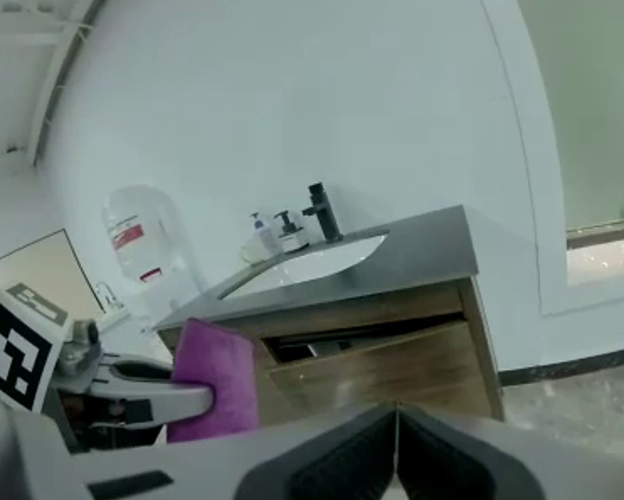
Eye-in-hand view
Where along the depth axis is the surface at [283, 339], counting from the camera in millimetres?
491 mm
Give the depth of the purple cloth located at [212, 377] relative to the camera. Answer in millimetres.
226 mm
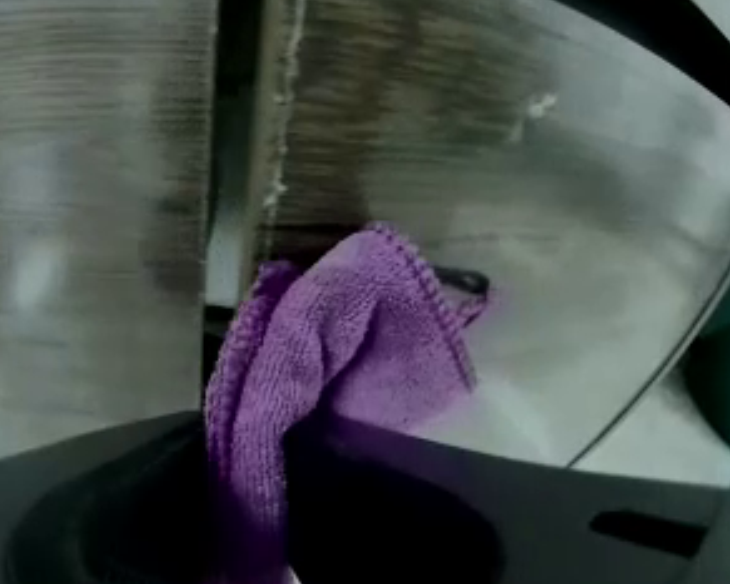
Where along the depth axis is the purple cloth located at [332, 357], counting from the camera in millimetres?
100 mm
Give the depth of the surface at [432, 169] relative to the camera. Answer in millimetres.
97 mm
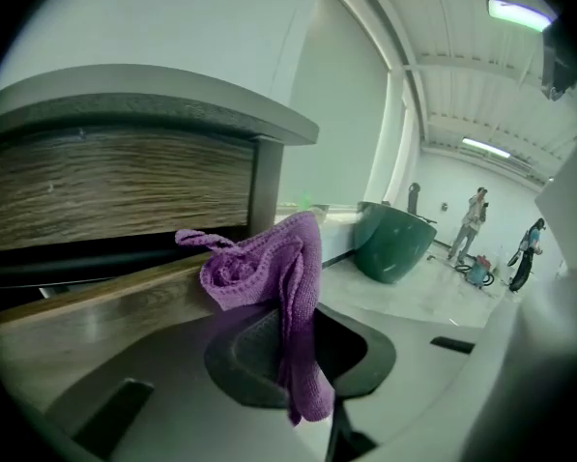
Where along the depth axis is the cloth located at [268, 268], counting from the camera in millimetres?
95 mm
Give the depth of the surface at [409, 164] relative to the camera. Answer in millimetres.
2133 mm
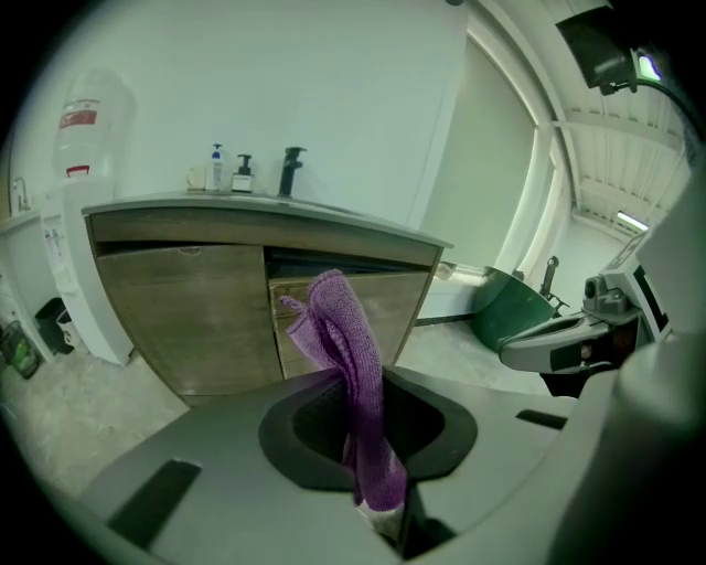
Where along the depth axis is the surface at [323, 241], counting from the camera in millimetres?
286 mm
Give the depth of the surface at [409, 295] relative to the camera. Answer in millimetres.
428 mm
